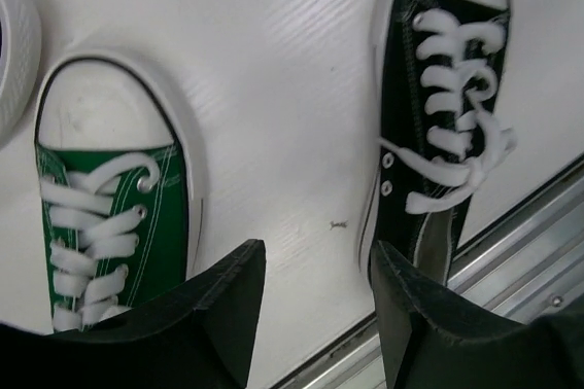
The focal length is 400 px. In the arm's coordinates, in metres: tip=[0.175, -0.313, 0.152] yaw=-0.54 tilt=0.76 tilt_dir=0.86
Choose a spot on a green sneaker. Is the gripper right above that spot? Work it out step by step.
Green sneaker: pixel (155, 228)
Spot straight below the gripper: (293, 198)
Error right in the image ~ -0.084 m
Error up in the image ~ -0.011 m
Image right, in the arm's axes = (cos(yaw), sin(yaw)) = (cos(-0.54), sin(-0.54)) = (0.858, -0.514)
Image up, in the arm's axes = (-sin(yaw), cos(yaw)) = (0.514, 0.858)
Move = error right * image right + error up * image up = -0.084 * (0.858, -0.514) + (-0.011) * (0.514, 0.858) = (-0.078, 0.034) m
New position = tip + move = (0.175, -0.313) + (-0.078, 0.034) = (0.097, -0.279) m
Distance to move = sqrt((-0.078)**2 + 0.034**2) = 0.085 m
Lined up (within 0.02 m)? 0.085 >= 0.02, so no
